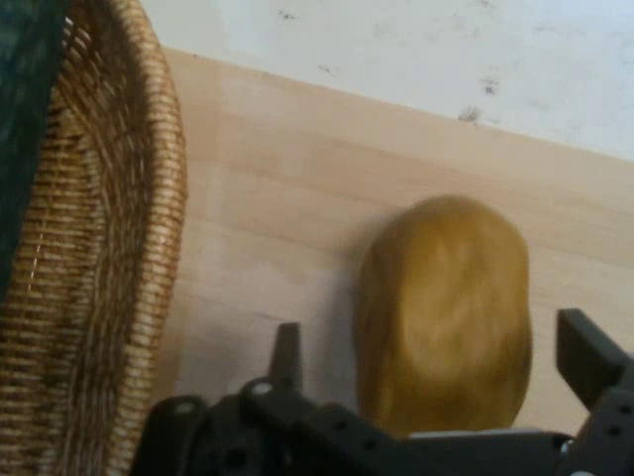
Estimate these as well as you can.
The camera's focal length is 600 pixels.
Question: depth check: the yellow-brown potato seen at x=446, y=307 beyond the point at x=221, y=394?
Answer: no

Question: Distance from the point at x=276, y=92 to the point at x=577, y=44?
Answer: approximately 13.1 cm

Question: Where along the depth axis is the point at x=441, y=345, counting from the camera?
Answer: approximately 17.6 cm

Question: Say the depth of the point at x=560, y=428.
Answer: approximately 23.6 cm

